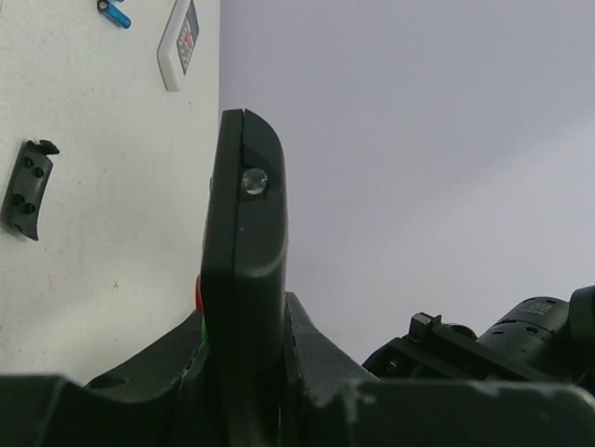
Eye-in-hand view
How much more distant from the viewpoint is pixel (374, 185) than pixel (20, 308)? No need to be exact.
57 cm

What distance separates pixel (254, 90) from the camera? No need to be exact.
82 cm

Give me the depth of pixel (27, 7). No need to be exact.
26 cm

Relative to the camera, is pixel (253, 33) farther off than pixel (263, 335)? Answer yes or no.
yes

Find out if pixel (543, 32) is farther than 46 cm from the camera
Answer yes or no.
yes

